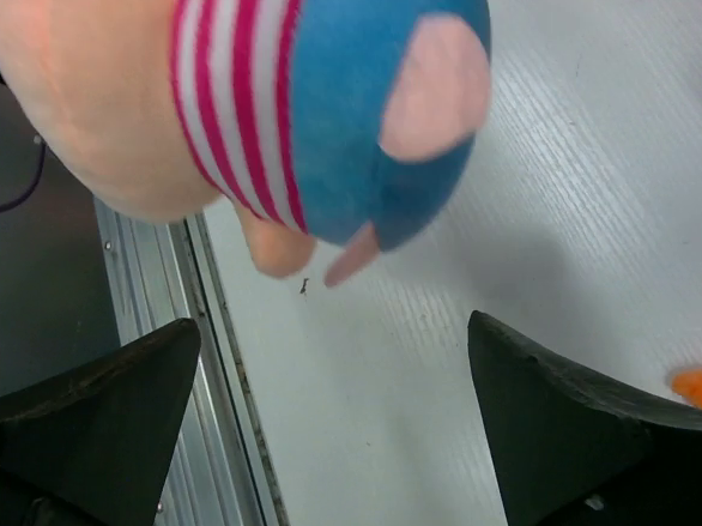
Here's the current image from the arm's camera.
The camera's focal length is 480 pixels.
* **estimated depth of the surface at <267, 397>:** 34 cm
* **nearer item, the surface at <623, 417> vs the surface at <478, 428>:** the surface at <623, 417>
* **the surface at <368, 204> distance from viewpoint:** 12 cm
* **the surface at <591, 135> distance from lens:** 26 cm
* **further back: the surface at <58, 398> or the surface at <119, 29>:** the surface at <119, 29>
